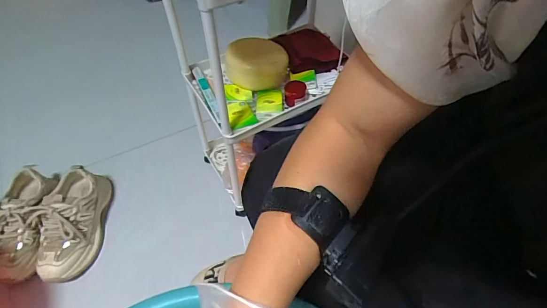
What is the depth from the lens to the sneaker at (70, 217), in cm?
76.2
